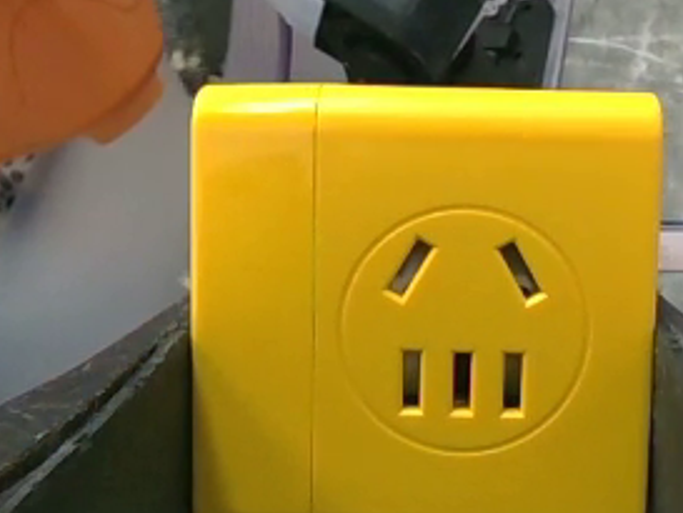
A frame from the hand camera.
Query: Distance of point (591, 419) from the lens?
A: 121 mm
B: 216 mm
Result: A
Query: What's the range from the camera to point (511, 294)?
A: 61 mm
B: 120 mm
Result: B
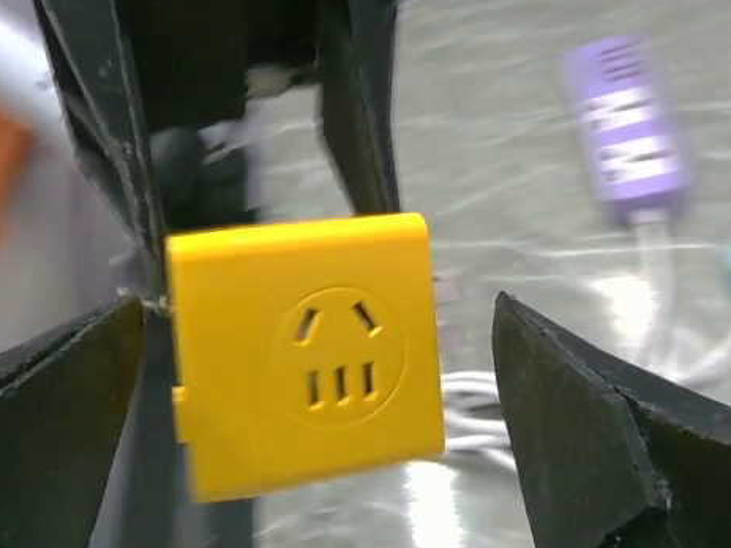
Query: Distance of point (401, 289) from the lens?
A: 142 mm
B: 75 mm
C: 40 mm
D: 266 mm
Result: A
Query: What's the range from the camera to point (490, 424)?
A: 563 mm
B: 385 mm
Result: B
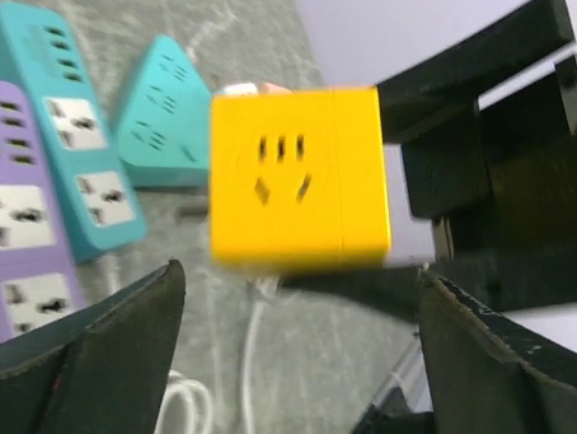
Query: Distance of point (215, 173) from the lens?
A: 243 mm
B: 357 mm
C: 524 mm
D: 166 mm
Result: D
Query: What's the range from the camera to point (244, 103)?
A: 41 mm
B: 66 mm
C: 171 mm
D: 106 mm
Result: C
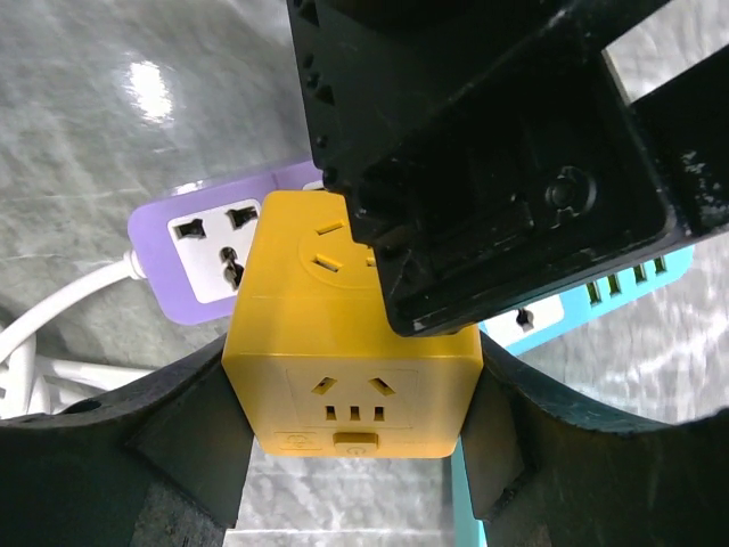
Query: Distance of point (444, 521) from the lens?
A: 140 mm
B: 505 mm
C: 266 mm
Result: C
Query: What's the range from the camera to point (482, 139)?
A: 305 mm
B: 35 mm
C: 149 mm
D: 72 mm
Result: D
